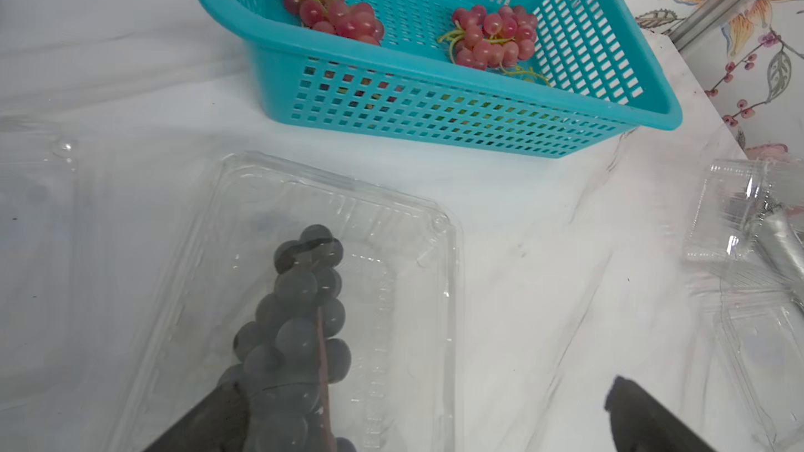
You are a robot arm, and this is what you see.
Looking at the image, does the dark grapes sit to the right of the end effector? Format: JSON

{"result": false}

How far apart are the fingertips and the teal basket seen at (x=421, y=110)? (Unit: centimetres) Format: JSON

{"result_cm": 18.9}

